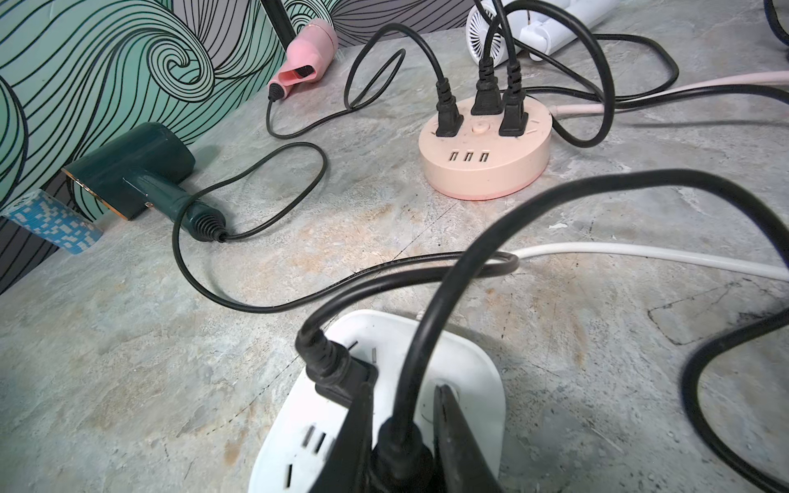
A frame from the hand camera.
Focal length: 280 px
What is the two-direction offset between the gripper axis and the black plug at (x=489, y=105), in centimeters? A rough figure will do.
Shift 7 cm right and 8 cm up.

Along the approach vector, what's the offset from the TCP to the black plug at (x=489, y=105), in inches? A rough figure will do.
8 in or so.

